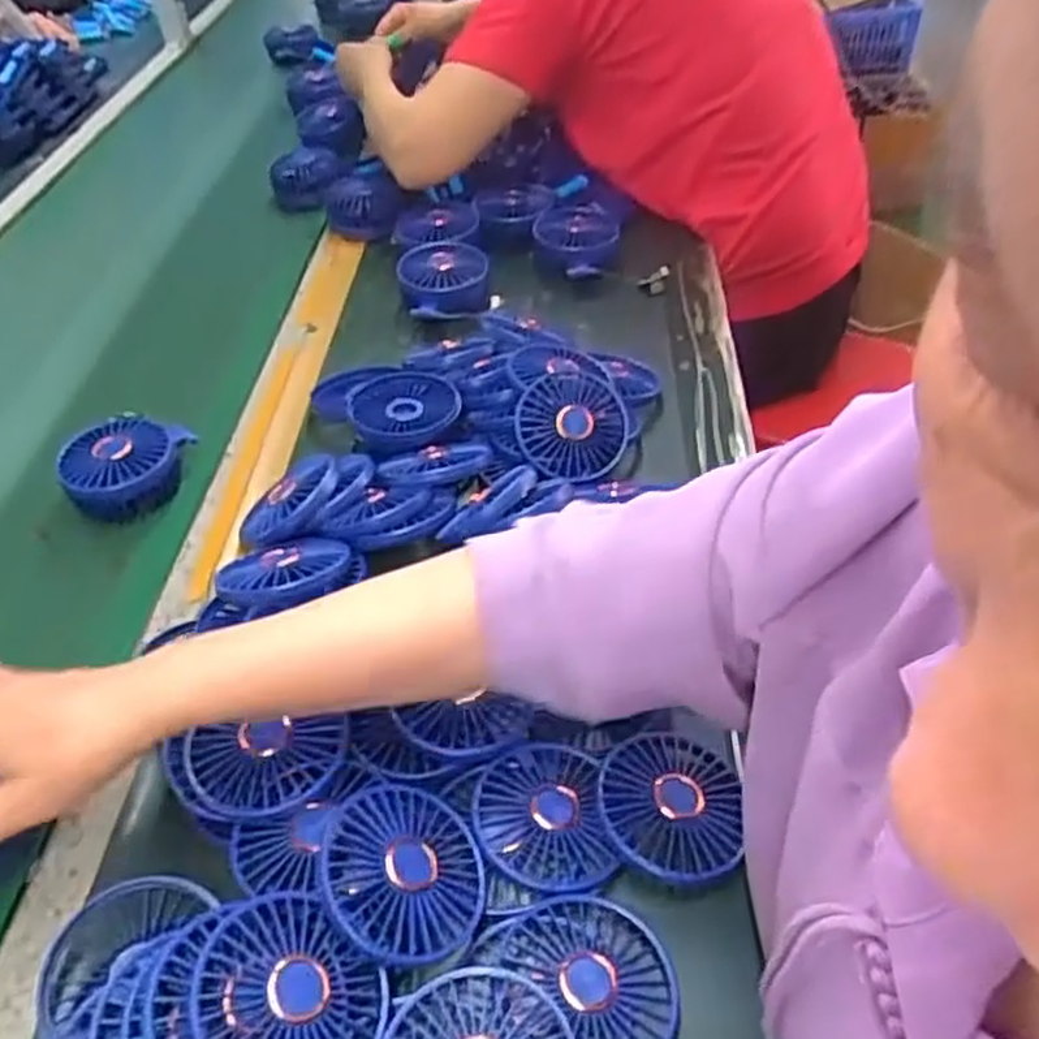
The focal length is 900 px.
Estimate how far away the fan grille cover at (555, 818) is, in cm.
50.1
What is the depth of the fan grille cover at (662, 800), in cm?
50.3
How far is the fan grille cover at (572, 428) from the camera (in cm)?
70.3
